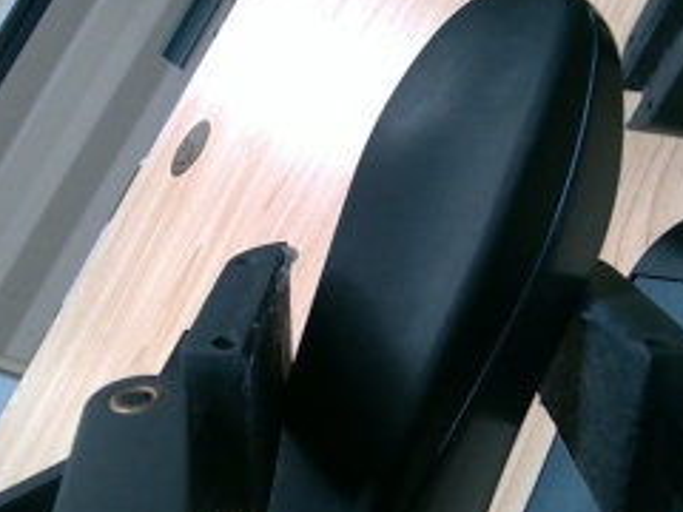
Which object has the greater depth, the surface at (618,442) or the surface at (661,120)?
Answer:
the surface at (661,120)
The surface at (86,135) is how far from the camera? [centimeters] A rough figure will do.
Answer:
145 centimetres
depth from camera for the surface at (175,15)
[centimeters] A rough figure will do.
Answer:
148 centimetres
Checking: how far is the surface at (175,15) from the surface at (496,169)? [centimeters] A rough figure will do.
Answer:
157 centimetres
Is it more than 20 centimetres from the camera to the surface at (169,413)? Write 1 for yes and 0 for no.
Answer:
0
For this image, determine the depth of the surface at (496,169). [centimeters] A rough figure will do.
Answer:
7 centimetres
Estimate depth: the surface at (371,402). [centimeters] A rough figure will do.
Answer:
8 centimetres
